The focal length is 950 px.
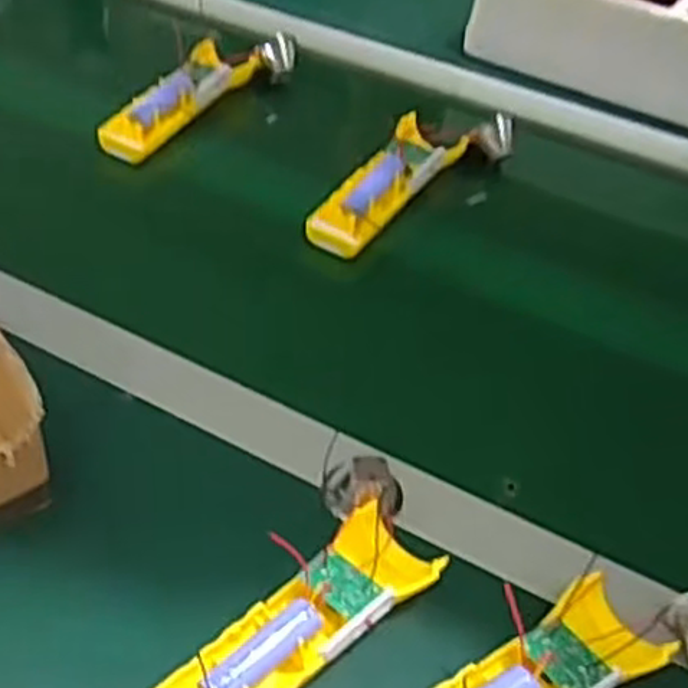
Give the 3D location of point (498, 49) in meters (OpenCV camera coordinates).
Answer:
(0.124, -0.248, 0.919)

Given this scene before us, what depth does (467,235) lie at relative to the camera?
803 millimetres

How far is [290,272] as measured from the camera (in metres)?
0.741

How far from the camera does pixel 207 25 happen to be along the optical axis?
0.865 m

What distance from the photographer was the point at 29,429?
1.449ft

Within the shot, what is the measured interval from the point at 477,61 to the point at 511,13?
0.048 m

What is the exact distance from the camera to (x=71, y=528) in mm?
492

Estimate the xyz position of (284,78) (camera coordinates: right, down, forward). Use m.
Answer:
(-0.059, -0.224, 0.873)

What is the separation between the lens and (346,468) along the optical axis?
52.0 cm

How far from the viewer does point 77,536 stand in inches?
19.23

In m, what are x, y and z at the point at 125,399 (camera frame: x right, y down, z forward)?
(-0.134, 0.034, 0.570)

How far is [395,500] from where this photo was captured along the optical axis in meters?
0.531

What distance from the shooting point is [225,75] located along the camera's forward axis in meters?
0.816

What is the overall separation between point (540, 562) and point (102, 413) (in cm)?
26.0
